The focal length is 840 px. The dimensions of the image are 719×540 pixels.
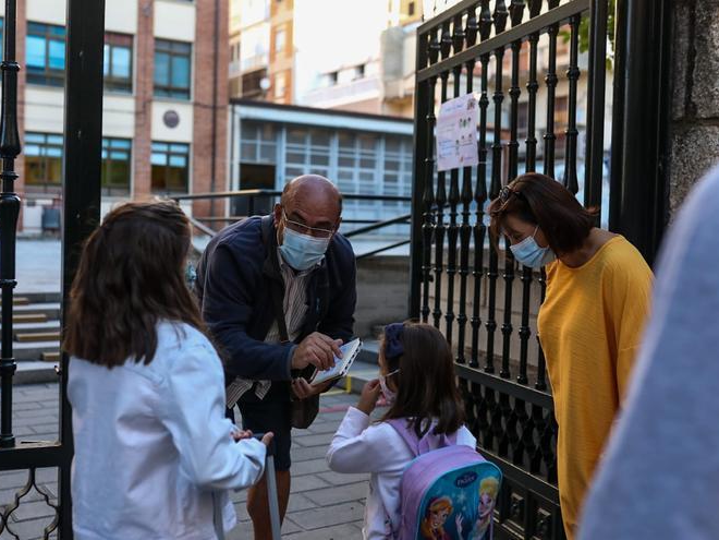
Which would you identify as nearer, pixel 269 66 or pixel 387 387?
pixel 387 387

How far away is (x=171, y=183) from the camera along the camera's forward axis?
3143 centimetres

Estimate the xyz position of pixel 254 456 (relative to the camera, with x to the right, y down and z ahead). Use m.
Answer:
(-0.29, 0.51, 2.28)

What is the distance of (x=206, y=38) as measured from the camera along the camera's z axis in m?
31.8

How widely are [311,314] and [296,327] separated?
0.08 meters

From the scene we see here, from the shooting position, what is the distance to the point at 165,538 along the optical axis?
2.16 metres

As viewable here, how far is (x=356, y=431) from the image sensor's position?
9.70 feet

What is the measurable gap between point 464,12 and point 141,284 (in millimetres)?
2804

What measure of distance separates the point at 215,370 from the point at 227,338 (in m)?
1.11

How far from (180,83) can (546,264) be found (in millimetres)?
30236

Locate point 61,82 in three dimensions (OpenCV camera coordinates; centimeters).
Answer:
(-1057, -665, 2929)

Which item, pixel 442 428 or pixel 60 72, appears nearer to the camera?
pixel 442 428

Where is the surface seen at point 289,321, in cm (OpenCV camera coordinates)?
(-30, 22, 352)

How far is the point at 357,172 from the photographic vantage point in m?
36.3

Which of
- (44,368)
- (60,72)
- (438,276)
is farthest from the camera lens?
(60,72)

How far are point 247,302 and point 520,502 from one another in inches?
67.1

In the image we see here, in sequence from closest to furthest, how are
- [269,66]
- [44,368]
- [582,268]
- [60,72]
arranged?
[582,268]
[44,368]
[60,72]
[269,66]

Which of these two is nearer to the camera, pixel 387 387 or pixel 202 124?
pixel 387 387

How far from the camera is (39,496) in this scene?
4.86 metres

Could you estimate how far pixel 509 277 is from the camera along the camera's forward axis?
12.9ft

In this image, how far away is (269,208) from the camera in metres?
13.7

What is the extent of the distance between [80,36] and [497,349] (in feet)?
9.83

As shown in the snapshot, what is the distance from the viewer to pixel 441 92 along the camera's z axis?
464cm
